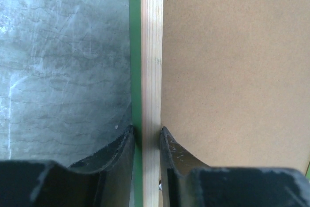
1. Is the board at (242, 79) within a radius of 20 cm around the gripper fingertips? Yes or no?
yes
